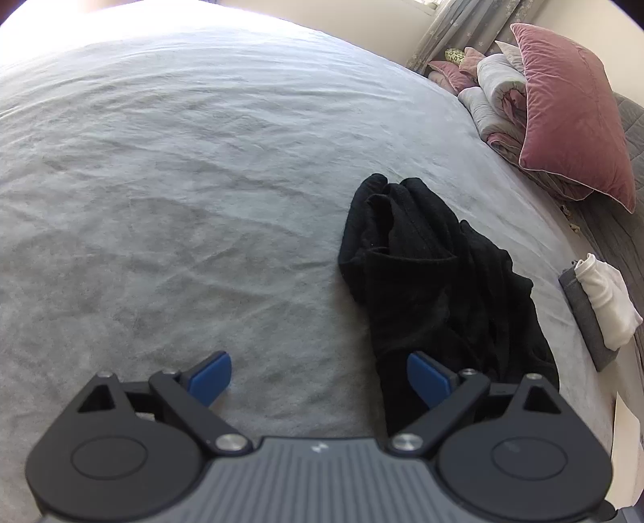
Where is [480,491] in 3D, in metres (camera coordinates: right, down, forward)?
(0.032, 0.041, 0.042)

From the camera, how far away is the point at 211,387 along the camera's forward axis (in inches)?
4.71

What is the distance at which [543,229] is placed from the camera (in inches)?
19.95

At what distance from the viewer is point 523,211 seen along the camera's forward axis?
0.503m

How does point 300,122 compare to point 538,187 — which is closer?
point 300,122

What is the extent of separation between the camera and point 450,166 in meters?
0.461

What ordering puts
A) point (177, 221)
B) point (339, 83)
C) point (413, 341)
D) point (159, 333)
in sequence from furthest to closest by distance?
point (339, 83), point (177, 221), point (413, 341), point (159, 333)

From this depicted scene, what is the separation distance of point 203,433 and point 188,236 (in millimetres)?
156

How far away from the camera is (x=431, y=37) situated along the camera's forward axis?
4.804ft

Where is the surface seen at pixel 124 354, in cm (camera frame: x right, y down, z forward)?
(-10.4, 3.8, 13.4)

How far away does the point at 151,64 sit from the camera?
324 millimetres

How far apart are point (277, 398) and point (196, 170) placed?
0.636 ft

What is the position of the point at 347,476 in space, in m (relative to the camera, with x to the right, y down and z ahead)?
(0.006, 0.039, 0.052)

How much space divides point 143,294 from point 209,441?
12.6cm

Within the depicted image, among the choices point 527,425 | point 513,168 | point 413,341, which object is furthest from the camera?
point 513,168

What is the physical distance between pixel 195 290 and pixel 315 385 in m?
0.091

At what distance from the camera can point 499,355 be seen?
21.9cm

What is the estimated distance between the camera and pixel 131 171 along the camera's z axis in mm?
202

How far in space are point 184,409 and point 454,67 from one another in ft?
6.829

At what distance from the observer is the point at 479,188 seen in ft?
1.511

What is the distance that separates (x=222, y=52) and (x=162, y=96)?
269mm

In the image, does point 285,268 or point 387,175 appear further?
point 387,175

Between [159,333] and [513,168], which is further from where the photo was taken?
[513,168]
